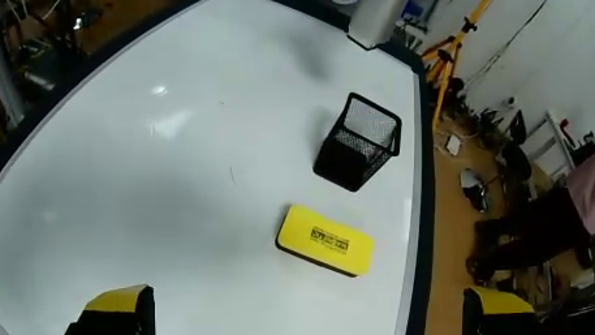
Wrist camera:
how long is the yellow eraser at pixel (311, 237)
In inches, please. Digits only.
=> 4.4
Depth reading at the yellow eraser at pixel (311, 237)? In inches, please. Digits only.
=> 11.7
